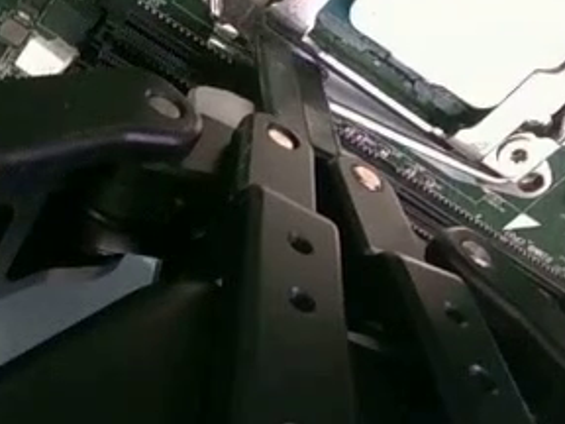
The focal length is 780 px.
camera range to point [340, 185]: 12 cm
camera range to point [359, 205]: 12 cm
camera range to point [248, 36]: 15 cm
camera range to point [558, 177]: 19 cm
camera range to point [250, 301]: 8 cm
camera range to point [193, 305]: 9 cm
